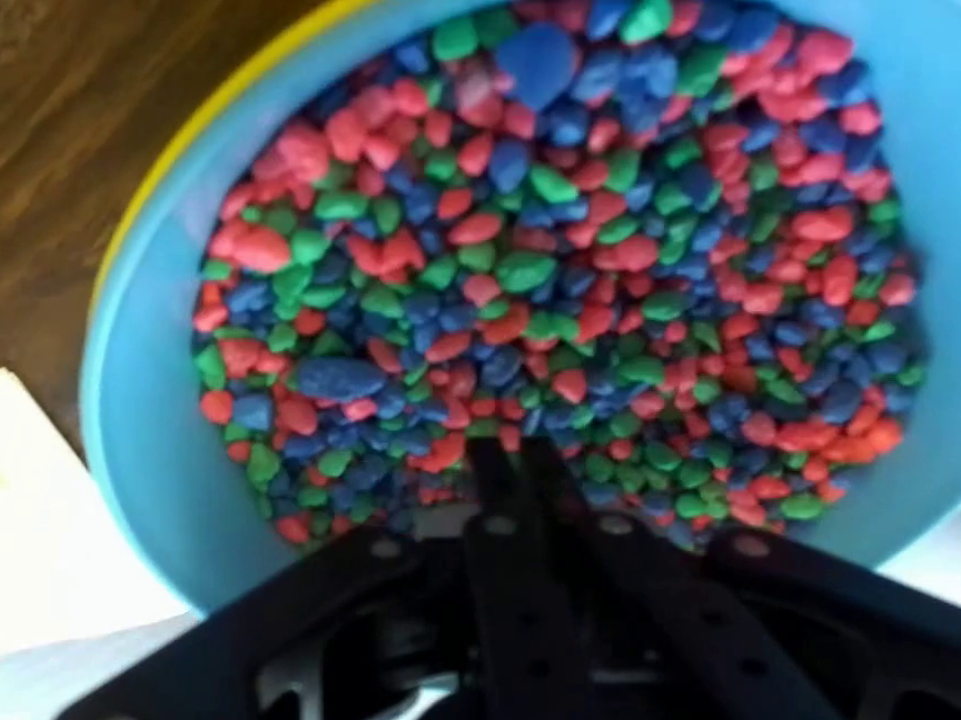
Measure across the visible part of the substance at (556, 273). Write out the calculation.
True span: about 13.8 cm
Edges: (202, 273), (913, 273)
Span in pixels = 913 - 202 = 711 px
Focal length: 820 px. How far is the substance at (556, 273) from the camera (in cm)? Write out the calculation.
Distance = focal length * true span / span in pixels = 820 * 13.8 / 711 = 15.9 cm
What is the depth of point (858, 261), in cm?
16.1
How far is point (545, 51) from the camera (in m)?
0.122
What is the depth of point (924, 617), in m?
0.104
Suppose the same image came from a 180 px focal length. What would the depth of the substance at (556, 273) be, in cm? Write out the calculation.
Distance = focal length * true span / span in pixels = 180 * 13.8 / 711 = 3.5 cm
